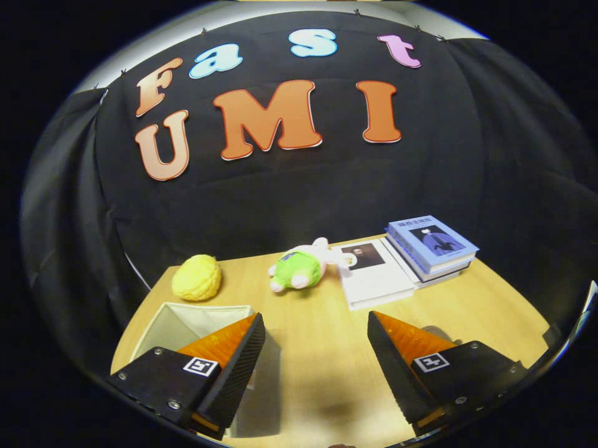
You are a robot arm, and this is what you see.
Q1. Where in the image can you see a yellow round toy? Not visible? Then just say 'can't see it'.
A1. (197, 277)

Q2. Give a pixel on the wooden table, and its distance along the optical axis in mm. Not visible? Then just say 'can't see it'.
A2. (316, 373), 264 millimetres

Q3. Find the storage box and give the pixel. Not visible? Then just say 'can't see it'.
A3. (185, 323)

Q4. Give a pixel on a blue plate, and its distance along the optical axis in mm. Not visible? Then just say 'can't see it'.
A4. can't see it

